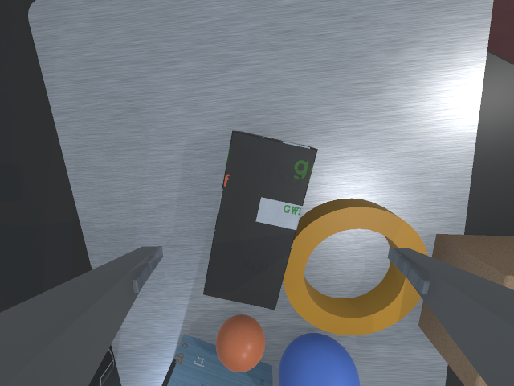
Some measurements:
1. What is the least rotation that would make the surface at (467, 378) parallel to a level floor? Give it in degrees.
90
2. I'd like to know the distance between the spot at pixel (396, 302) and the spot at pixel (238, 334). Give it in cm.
12.6
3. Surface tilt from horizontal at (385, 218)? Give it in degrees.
0
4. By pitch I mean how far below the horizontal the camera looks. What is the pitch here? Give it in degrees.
76
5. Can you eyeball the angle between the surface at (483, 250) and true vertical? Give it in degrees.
0
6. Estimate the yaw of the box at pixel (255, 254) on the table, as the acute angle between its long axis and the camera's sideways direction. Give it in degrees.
78
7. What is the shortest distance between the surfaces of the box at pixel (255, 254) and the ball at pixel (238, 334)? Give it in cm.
3.3
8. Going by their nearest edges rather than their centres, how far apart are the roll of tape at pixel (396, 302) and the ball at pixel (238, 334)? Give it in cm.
3.6
